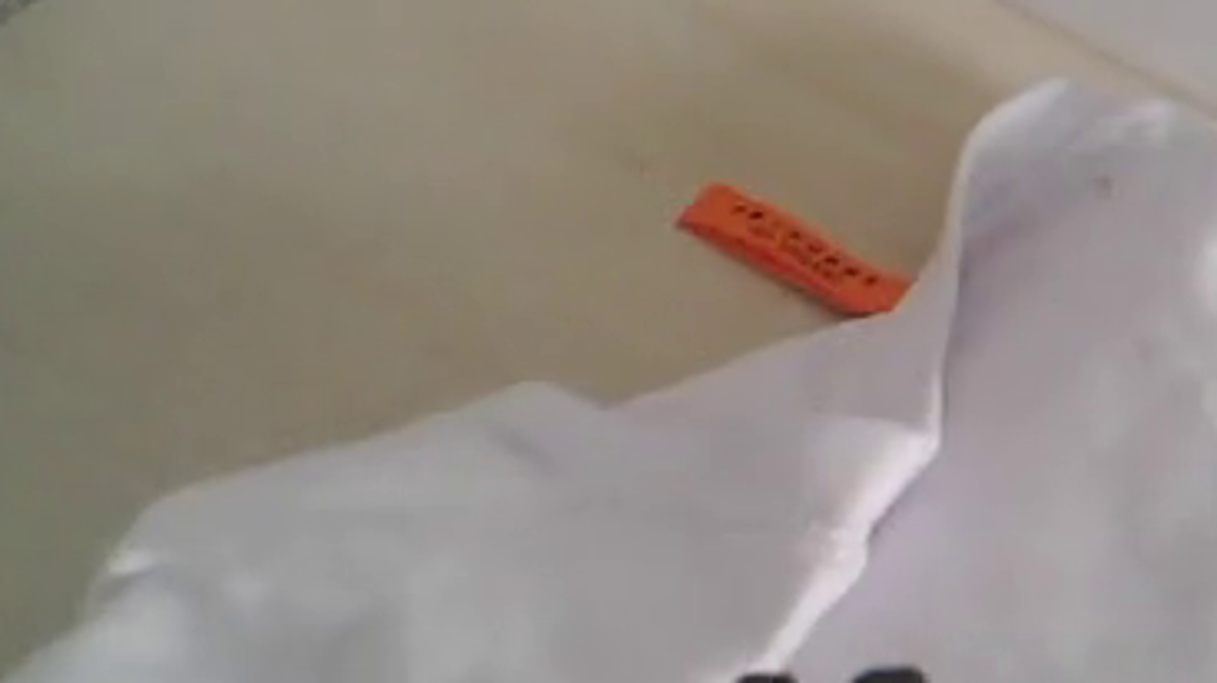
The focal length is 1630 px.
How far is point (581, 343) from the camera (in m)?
0.325
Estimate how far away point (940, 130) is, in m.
0.381
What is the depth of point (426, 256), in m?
0.332
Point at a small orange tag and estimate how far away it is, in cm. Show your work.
Position in the image: (744, 227)
Endpoints: (699, 201), (894, 307)
Apparent size = sqrt((894 - 699)^2 + (307 - 201)^2) = 222 px
Actual size: about 4.8 cm
Distance from the camera = focal length * actual size / apparent size = 1630 * 4.8 / 222 = 35.2 cm
